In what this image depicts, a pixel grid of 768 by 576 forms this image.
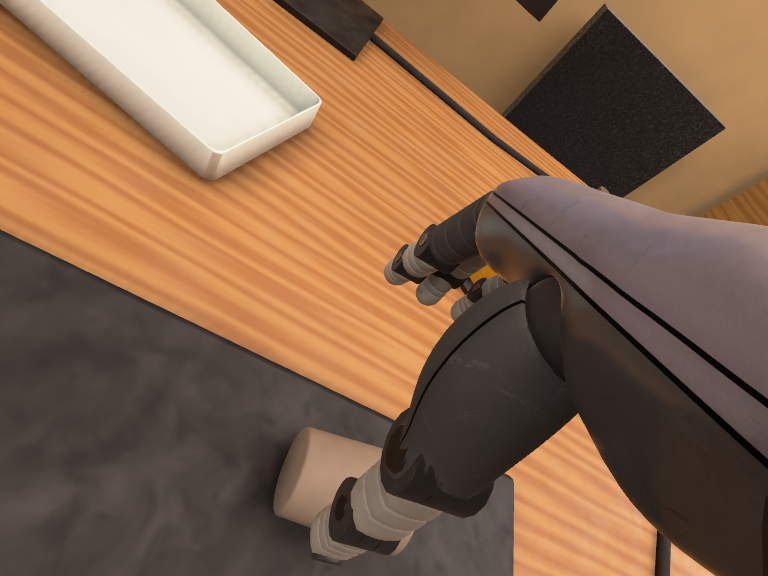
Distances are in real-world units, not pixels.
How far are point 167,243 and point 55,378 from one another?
14.5cm

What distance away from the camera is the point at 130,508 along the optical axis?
9.99 inches

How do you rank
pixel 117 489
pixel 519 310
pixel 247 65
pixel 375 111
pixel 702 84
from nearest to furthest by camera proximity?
1. pixel 519 310
2. pixel 117 489
3. pixel 247 65
4. pixel 375 111
5. pixel 702 84

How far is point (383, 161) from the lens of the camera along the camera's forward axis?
613 millimetres

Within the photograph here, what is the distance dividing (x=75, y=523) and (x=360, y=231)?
1.240 ft

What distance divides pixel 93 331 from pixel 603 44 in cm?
144.9

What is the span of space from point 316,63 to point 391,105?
0.467 ft

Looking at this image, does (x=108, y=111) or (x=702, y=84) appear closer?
(x=108, y=111)

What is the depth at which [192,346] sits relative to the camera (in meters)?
0.321

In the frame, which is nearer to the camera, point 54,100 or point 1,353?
point 1,353

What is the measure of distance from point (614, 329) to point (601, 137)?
1593 millimetres

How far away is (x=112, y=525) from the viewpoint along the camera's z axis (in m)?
0.246

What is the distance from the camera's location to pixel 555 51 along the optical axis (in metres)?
1.336

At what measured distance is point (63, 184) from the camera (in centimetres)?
34.5

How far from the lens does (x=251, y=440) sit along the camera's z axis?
0.310 meters

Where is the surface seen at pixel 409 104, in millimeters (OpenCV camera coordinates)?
(47, -341, 747)

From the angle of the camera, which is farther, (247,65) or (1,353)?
(247,65)

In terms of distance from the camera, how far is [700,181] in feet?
5.074

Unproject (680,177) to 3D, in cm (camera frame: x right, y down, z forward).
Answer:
(114.5, -42.7, 155.2)

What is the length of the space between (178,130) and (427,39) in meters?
1.274

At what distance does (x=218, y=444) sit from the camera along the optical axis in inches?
11.69

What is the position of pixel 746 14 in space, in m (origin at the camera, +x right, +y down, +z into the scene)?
(1.052, -0.793, 1.166)

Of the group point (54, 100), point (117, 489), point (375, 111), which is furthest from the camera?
point (375, 111)
